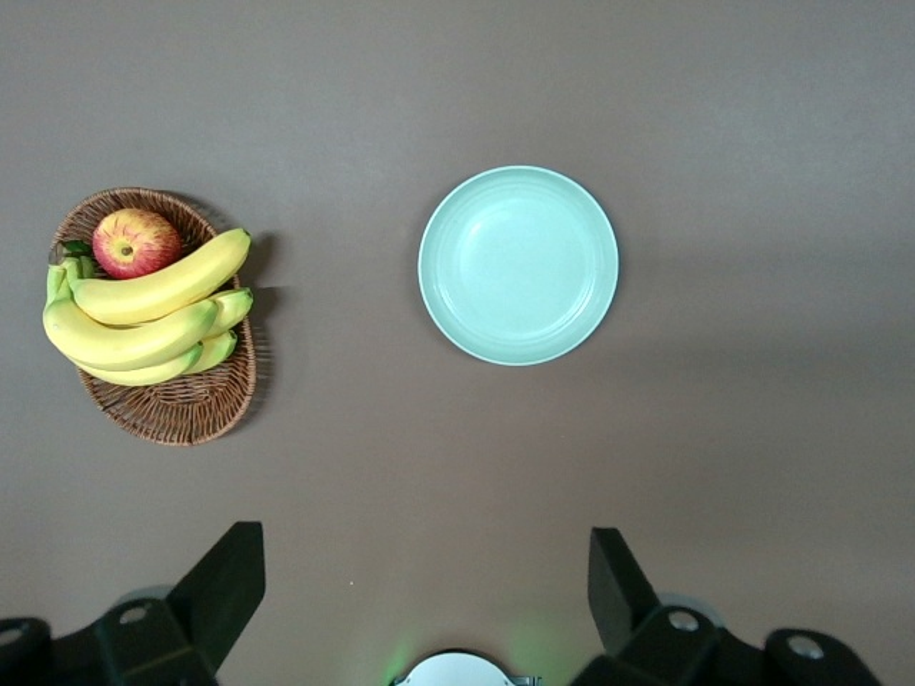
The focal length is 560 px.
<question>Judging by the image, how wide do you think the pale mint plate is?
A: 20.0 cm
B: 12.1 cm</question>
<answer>A</answer>
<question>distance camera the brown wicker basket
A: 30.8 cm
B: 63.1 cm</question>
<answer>B</answer>
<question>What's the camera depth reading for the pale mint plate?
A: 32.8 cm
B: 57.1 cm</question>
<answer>B</answer>
